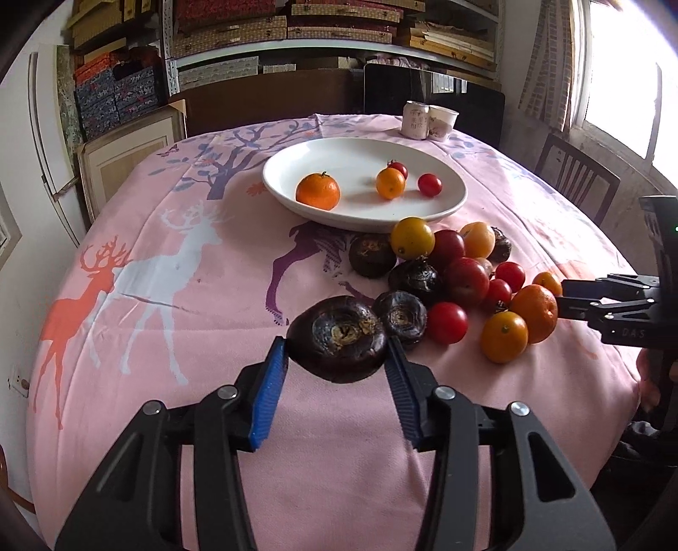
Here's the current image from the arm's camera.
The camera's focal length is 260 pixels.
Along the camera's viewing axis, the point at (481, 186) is 36.5 cm out.
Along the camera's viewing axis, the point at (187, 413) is 6.6 cm out.
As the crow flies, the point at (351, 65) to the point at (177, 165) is 117.0 cm.
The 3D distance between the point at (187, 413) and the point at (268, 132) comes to 61.2 cm.
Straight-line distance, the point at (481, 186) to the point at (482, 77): 147.7 cm.
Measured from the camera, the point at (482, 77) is 106.6 cm away.
